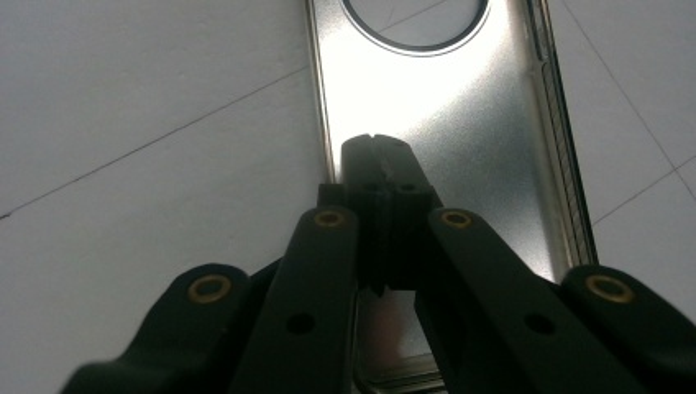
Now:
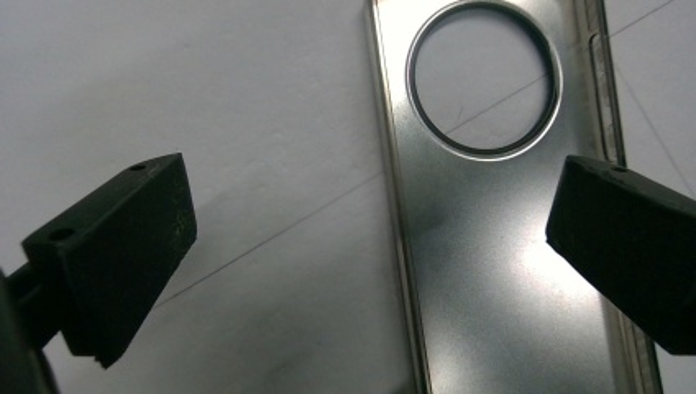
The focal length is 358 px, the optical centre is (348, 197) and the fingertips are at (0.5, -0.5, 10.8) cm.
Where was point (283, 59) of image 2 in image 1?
out of view
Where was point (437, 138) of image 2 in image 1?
[367, 36]
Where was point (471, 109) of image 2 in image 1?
[403, 11]
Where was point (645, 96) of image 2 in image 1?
[580, 10]
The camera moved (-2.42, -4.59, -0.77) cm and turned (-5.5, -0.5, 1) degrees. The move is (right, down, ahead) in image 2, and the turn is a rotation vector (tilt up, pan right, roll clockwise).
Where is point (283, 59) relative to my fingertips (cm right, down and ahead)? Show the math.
Match in image 1: out of view, so can't triangulate
Estimated depth: about 11.9 cm
Right of the camera = (x - centre x) * depth / focal length = (283 - 348) * 11.9 / 358 = -2.2 cm
Down from the camera = (y - centre y) * depth / focal length = (59 - 197) * 11.9 / 358 = -4.6 cm
Offset = (right, down, depth) - fingertips = (-2.2, -4.6, 11.9) - (0.5, -0.5, 10.8) = (-2.7, -4.1, 1.1) cm
Would the fingertips close on that exact spot? no
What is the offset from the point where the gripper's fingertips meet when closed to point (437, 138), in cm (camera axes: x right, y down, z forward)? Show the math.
Match in image 1: (367, 36)
Lens distortion: small
Corrected for the turn = (367, 36) rotated by (5.5, 0.5, -1) degrees = (368, -8)
Parallax in y = -8 - 138 = -146 px
Pixels from centre = -8 - 197 = -205 px
Depth = (focal length * move down - pixels from centre * move ahead) / parallax = (358 * (-4.59) - (-205) * (-0.77)) / (-146) = (-1643.22 - 157.85) / (-146) = -1801.07 / (-146) = 12.3 cm
Right of the camera = (x - centre x) * depth / focal length = (437 - 348) * 12.3 / 358 = 3.1 cm
Down from the camera = (y - centre y) * depth / focal length = (138 - 197) * 12.3 / 358 = -2.0 cm
Offset = (right, down, depth) - fingertips = (3.1, -2.0, 12.3) - (0.5, -0.5, 10.8) = (2.6, -1.5, 1.5) cm
Would the fingertips close on that exact spot? no
